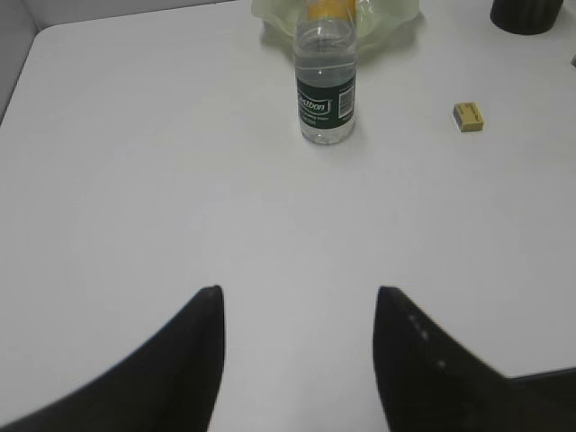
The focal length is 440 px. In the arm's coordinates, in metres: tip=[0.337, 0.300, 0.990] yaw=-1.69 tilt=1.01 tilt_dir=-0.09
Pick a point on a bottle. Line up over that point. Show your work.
Bottle: pixel (325, 40)
Spot straight below the gripper: below the picture
Offset right in the picture ≈ 0.021 m
Offset up in the picture ≈ 0.294 m
Picture right, in the arm's axes = (cos(yaw), sin(yaw)) = (cos(-1.69), sin(-1.69)) = (-0.119, -0.993)
Picture up, in the arm's axes = (-sin(yaw), cos(yaw)) = (0.993, -0.119)
Move = offset right × picture right + offset up × picture up = 0.021 × (-0.119, -0.993) + 0.294 × (0.993, -0.119) = (0.289, -0.056) m
New position = tip + move = (0.337, 0.300) + (0.289, -0.056) = (0.626, 0.244) m
Distance to move = √(0.289² + (-0.056)²) = 0.294 m
Lined up already (within 0.02 m)? 0.294 ≥ 0.02, so no
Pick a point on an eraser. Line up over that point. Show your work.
Eraser: pixel (466, 112)
Spot straight below the gripper: below the picture
Offset right in the picture ≈ 0.171 m
Offset up in the picture ≈ 0.310 m
Picture right, in the arm's axes = (cos(yaw), sin(yaw)) = (cos(-1.69), sin(-1.69)) = (-0.119, -0.993)
Picture up, in the arm's axes = (-sin(yaw), cos(yaw)) = (0.993, -0.119)
Move = offset right × picture right + offset up × picture up = 0.171 × (-0.119, -0.993) + 0.310 × (0.993, -0.119) = (0.287, -0.207) m
New position = tip + move = (0.337, 0.300) + (0.287, -0.207) = (0.624, 0.093) m
Distance to move = √(0.287² + (-0.207)²) = 0.354 m
Lined up already (within 0.02 m)? 0.354 ≥ 0.02, so no
